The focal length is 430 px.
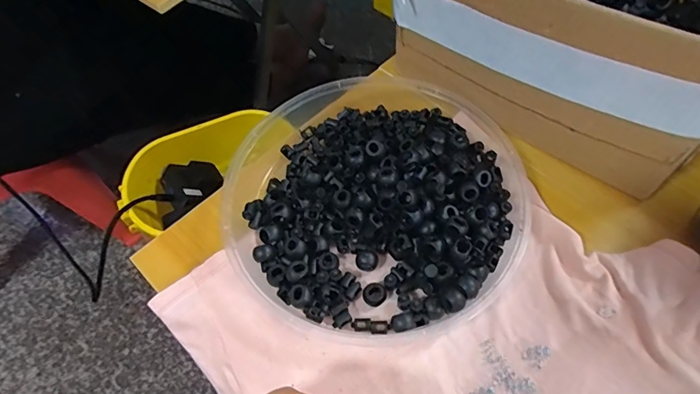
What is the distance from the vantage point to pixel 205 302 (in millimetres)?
335

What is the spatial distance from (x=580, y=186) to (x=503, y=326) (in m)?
0.150

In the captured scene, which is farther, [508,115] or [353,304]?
[508,115]

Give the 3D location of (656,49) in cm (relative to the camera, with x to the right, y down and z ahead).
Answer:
(18.9, -9.0, 25.1)

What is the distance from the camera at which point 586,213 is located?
0.349 meters

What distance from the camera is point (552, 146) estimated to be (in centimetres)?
37.4

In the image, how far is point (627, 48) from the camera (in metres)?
0.261

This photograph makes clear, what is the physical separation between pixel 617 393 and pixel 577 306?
0.062m

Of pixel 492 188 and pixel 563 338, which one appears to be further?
pixel 492 188

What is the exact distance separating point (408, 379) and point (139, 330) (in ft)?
2.405

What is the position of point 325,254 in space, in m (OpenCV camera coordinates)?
(-0.019, 0.045, 0.335)

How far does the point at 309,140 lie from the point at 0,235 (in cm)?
93.0

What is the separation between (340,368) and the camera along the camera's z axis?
298 millimetres

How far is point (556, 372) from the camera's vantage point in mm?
284

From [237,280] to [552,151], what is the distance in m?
0.297

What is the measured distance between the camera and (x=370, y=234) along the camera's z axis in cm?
33.7

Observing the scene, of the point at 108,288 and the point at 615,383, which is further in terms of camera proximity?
the point at 108,288

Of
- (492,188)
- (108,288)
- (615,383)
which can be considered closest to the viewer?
(615,383)

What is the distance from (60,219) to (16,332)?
252 mm

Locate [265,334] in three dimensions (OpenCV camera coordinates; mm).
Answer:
(-62, 102, 318)

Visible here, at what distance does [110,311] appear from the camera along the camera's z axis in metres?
0.880

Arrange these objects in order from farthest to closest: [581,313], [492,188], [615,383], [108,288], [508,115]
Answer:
[108,288]
[508,115]
[492,188]
[581,313]
[615,383]

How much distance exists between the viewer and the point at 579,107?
1.039 ft
